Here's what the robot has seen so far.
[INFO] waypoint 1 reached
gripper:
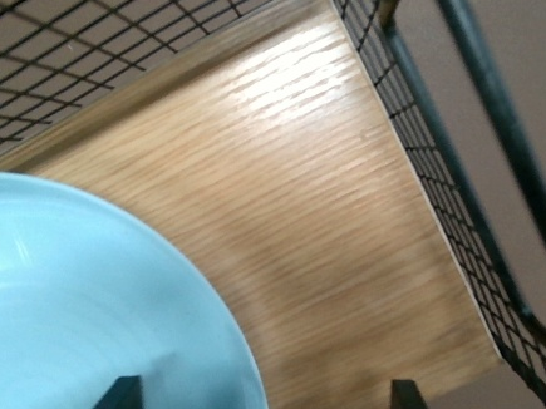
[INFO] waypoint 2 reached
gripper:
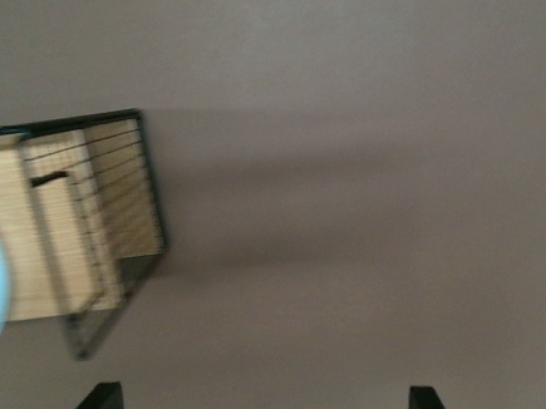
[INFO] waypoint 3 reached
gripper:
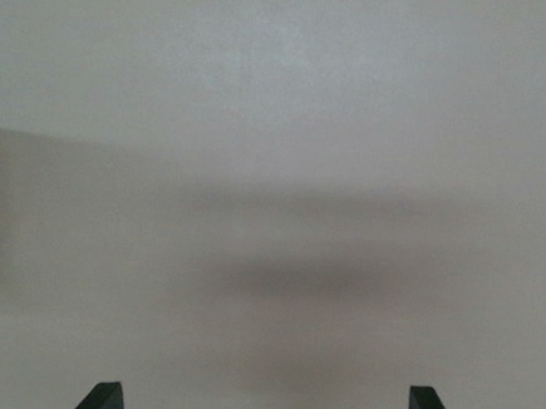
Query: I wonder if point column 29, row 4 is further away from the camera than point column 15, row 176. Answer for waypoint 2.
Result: Yes.
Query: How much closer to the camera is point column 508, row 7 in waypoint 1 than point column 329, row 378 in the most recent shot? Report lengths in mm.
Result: 303 mm.
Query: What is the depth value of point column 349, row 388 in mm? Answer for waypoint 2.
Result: 605 mm.
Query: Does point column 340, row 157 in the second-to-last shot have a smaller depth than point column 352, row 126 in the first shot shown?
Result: No.
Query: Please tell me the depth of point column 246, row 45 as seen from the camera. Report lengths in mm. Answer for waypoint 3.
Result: 544 mm.
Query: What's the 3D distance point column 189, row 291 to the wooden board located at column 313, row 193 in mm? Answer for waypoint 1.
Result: 55 mm.
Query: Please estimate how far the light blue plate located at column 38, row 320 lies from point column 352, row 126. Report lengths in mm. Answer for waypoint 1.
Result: 131 mm.
